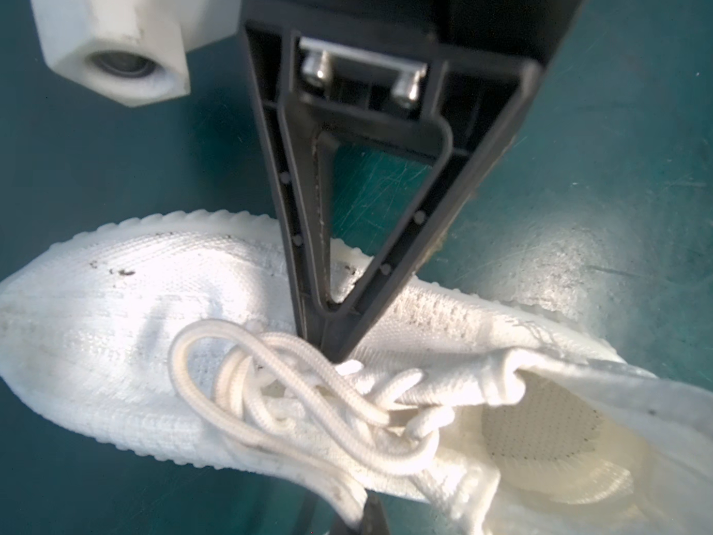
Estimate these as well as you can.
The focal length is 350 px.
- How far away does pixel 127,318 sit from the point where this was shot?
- ~118 mm.
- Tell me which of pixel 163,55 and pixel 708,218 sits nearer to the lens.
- Pixel 163,55.
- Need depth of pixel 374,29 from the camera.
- ~74 mm.
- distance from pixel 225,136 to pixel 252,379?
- ~107 mm.
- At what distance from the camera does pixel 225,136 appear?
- ~164 mm.
